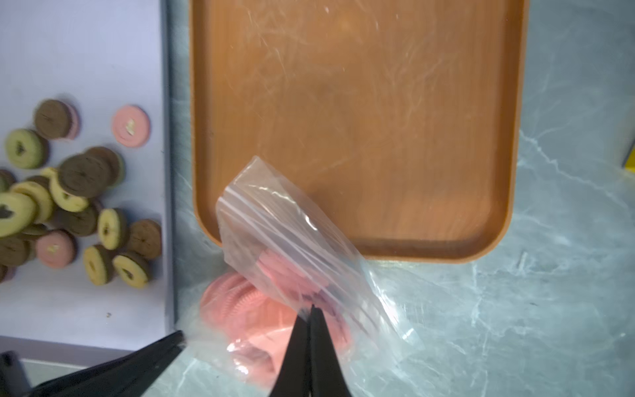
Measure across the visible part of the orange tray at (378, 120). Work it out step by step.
True span: about 22.9 cm
Edge pixels: (191, 131), (518, 131)
Apparent span = 518 - 191 = 327 px
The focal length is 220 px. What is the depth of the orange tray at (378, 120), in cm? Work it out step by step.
Distance from the camera = focal length * true span / apparent span = 220 * 22.9 / 327 = 15.4 cm
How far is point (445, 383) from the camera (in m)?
0.17
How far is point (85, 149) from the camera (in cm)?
18.9
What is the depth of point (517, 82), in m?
0.15
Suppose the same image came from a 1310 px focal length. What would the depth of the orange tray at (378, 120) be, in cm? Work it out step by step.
Distance from the camera = focal length * true span / apparent span = 1310 * 22.9 / 327 = 91.7 cm
